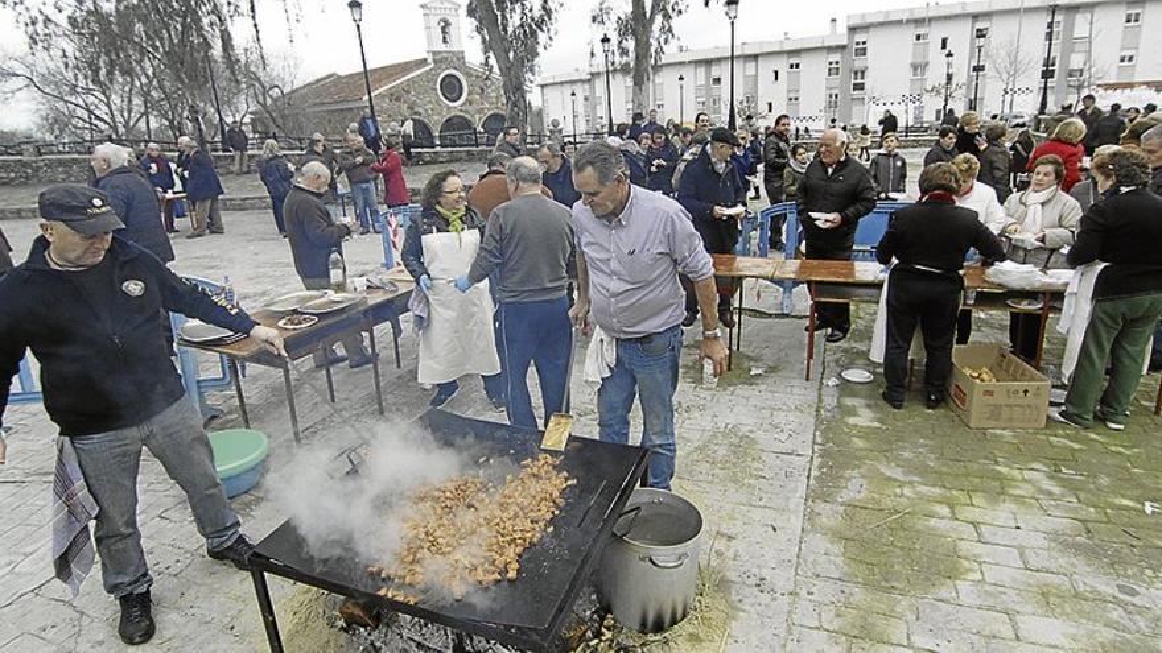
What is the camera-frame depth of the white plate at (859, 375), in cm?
523.8
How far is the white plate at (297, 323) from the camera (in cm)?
428.9
